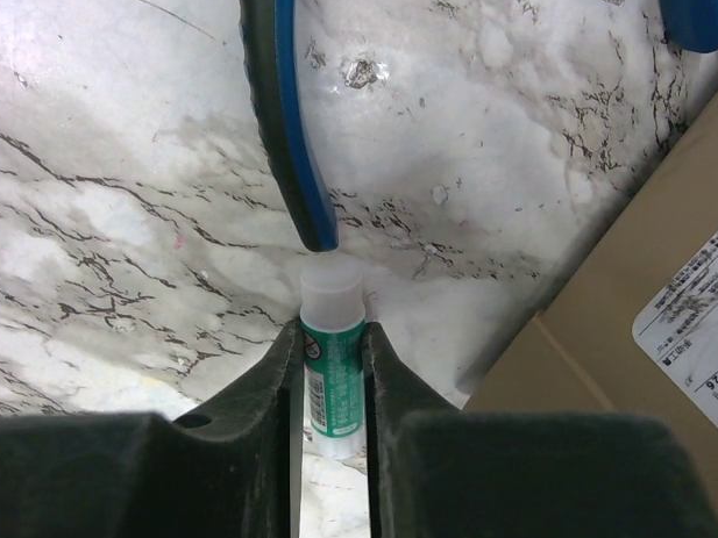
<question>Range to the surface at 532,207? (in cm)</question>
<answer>14.5 centimetres</answer>
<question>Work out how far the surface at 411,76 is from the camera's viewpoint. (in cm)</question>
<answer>11.6 centimetres</answer>
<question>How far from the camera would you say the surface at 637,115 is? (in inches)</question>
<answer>5.3 inches</answer>
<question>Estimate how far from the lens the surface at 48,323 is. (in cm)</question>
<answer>13.4 centimetres</answer>
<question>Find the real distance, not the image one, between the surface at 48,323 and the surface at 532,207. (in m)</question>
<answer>0.152 metres</answer>
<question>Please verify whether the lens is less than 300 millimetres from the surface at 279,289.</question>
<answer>yes</answer>
